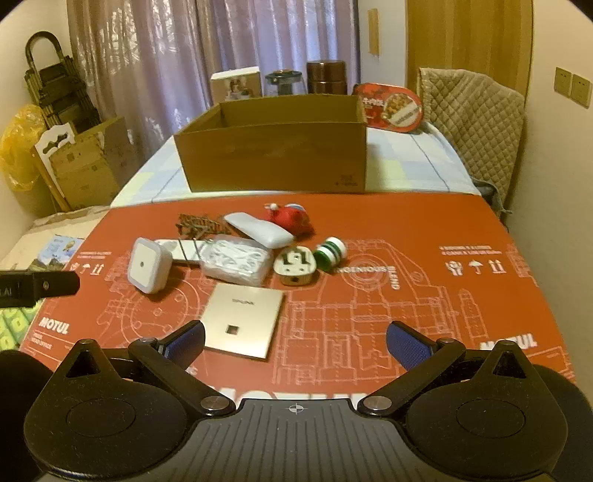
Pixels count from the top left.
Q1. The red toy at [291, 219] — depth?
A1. 37 cm

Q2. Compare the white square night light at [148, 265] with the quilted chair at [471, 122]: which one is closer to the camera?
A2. the white square night light

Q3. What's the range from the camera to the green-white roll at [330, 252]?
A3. 33 cm

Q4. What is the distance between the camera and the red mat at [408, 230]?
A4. 39 cm

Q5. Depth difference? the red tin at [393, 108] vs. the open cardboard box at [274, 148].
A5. 21 cm

